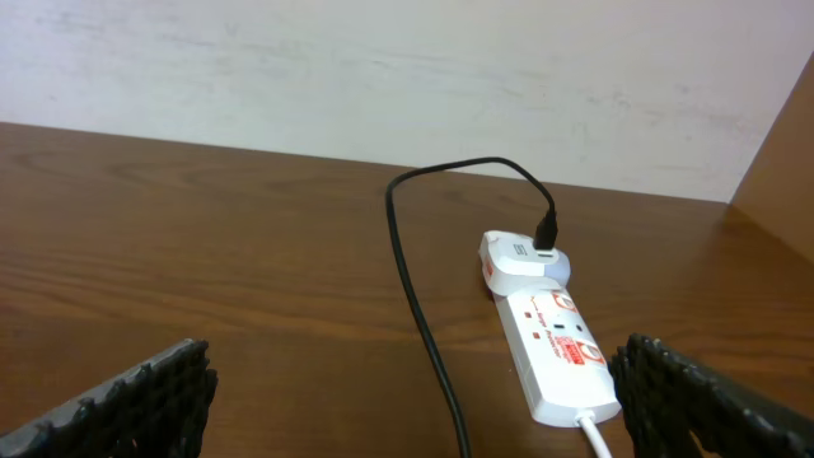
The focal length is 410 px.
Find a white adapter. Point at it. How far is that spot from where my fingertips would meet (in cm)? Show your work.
Where the fingertips would meet: pixel (402, 378), depth ≈ 9.5 cm
White adapter: pixel (566, 381), depth ≈ 28.4 cm
Ahead = object depth − fingertip depth = 28.4 − 9.5 = 18.9 cm
Right of the fingertips ≈ 11.3 cm
Down from the fingertips ≈ 7.2 cm
Straight-line distance = √(ahead² + right² + down²) = √(18.9² + 11.3² + 7.2²) = 23.2 cm
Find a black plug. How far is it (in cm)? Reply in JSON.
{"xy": [547, 246], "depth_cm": 37.0}
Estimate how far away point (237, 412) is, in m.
0.256
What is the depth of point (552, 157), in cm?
61.3
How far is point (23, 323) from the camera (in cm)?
29.9
